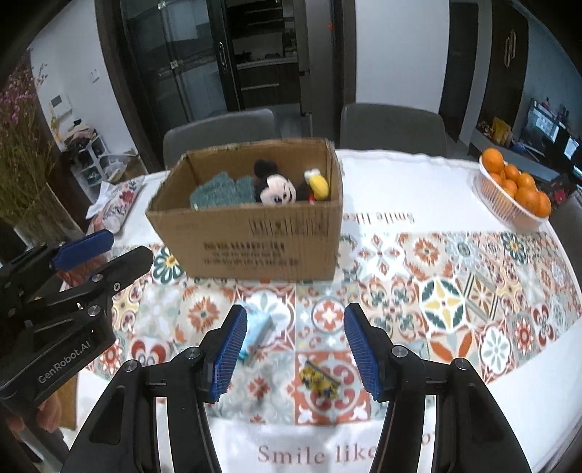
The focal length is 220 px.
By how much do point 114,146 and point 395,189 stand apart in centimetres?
193.2

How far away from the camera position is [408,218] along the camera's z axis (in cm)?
39.3

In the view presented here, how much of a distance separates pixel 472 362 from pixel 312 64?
1.63 meters

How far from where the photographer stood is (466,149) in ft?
6.35

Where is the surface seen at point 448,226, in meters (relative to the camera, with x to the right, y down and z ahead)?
(0.311, -0.050, 0.375)

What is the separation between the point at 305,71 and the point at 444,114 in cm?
218.4

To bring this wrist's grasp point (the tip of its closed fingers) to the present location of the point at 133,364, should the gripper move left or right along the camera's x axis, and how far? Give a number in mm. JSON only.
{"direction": "left", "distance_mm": 65}

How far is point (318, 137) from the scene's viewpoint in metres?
1.55

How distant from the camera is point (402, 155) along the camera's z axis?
52.8 centimetres

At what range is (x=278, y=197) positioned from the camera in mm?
316

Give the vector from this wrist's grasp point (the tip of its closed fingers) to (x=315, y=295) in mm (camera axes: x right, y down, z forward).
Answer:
(30, 27, 187)

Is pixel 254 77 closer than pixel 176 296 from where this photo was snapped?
No

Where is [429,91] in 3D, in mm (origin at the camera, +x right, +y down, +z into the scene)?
(848, -999, 943)

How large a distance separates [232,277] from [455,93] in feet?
10.40

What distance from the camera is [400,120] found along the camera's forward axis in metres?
0.54

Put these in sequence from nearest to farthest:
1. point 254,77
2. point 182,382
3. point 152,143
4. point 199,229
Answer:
point 182,382 → point 199,229 → point 152,143 → point 254,77

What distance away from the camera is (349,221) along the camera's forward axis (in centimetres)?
39.7

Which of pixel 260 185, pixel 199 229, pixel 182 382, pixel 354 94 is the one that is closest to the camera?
pixel 182 382

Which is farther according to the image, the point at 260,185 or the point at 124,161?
the point at 124,161

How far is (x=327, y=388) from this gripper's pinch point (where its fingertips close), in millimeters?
152

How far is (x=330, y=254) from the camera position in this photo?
267 mm

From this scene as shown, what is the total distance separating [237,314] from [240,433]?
8.66 inches

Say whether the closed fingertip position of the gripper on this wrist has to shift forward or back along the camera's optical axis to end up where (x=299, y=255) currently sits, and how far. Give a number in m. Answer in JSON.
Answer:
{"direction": "forward", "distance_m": 0.141}

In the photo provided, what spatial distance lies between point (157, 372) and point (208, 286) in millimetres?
282

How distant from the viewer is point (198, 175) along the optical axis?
0.34 metres

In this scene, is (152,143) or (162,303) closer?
(162,303)

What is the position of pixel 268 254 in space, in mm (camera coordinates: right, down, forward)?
(-31, 5, 274)
